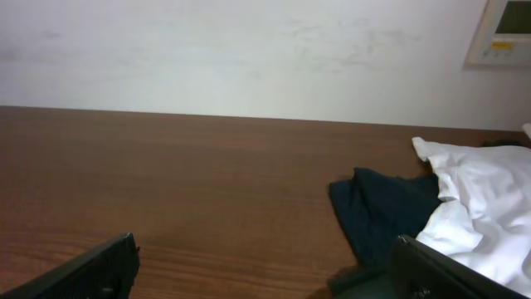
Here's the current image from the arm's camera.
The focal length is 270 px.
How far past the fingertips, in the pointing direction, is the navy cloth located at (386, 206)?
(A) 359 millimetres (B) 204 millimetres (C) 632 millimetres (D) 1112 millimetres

B

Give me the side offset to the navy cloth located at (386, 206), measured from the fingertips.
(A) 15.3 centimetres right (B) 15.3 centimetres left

A

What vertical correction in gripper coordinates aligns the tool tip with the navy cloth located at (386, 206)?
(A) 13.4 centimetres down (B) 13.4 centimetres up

A

